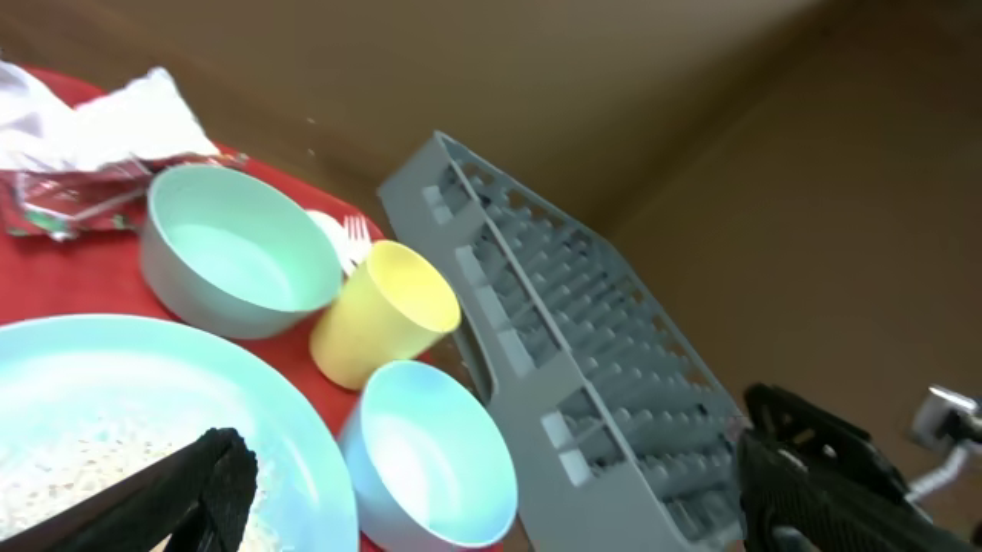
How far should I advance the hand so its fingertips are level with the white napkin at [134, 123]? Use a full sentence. Depth-wise, along the approach, the white napkin lies in front of the fingers by 285 mm.
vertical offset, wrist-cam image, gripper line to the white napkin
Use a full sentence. In the wrist view, the vertical jog that puts the tool tip in line with the white napkin is 17 mm up.
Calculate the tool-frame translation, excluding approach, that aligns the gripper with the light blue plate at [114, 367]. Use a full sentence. To line the gripper up with the light blue plate at [114, 367] in its own frame, it should move 178 mm left and 68 mm down.
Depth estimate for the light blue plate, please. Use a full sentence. The distance between the lens and the light blue plate is 232 mm.
